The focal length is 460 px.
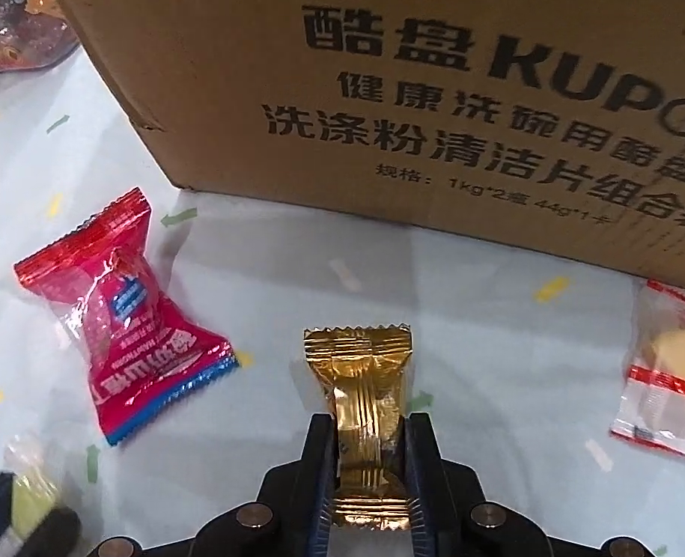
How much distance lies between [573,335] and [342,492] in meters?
0.096

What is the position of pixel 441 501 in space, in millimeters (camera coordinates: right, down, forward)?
(19, 43, 80)

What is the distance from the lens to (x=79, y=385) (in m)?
0.153

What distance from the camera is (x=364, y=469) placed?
113 mm

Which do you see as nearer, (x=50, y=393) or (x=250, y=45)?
(x=250, y=45)

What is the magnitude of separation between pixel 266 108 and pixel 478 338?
9.9 centimetres

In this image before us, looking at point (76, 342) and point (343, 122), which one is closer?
point (343, 122)

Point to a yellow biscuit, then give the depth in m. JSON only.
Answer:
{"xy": [672, 365], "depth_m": 0.131}

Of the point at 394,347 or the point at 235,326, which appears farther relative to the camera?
the point at 235,326

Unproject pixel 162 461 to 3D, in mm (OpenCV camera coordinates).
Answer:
(-63, 62, 142)

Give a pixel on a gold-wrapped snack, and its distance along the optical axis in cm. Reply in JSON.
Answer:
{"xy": [367, 395], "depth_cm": 11.8}

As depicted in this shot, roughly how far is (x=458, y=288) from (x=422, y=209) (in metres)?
0.031

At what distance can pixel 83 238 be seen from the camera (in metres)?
0.136

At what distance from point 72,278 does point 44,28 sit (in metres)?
0.186

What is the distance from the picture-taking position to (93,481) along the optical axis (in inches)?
5.53

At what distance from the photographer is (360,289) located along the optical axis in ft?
0.520

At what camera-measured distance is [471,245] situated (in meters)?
0.161

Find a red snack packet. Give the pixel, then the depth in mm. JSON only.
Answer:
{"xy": [123, 313], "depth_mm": 132}

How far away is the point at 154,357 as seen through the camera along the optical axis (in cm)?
13.7

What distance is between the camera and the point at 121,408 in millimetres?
140

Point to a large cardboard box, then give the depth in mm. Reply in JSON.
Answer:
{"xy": [475, 36], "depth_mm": 76}
